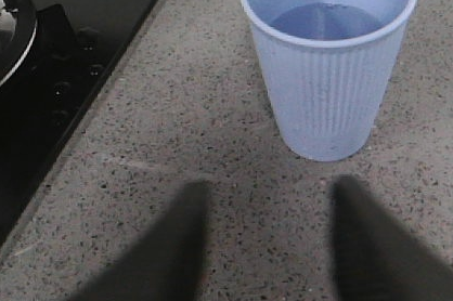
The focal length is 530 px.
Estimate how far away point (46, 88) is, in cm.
35.4
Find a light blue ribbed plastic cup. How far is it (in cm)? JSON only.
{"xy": [328, 47], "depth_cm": 21.9}
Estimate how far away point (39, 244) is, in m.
0.285
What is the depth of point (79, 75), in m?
0.361
